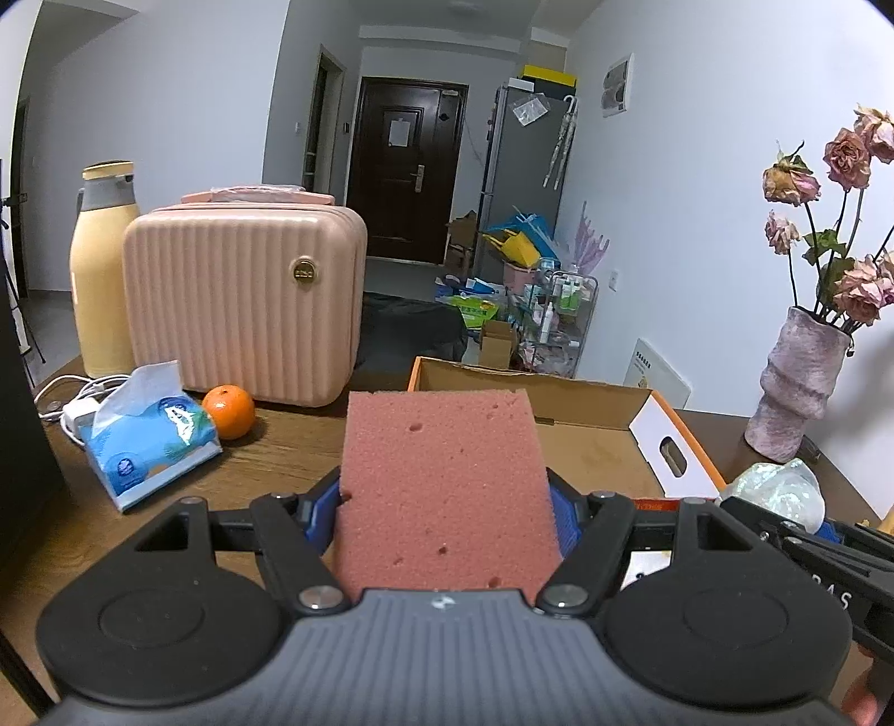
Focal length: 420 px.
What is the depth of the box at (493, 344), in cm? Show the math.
Physical size ≈ 18.9 cm
Edge pixels: (480, 343), (516, 346)
Size in the image = √((516 - 480)² + (346 - 343)²) = 36 px
Depth = focal length × physical size / size in the image = 420 × 18.9 / 36 = 220.5 cm
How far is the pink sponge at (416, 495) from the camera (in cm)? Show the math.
Physical size ≈ 6.3 cm
Edge pixels: (342, 494), (548, 497)
Size in the image = √((548 - 342)² + (497 - 494)²) = 206 px
Depth = focal length × physical size / size in the image = 420 × 6.3 / 206 = 12.8 cm
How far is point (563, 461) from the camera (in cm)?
47.8
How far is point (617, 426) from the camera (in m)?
0.550
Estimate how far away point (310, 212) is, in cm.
39.8
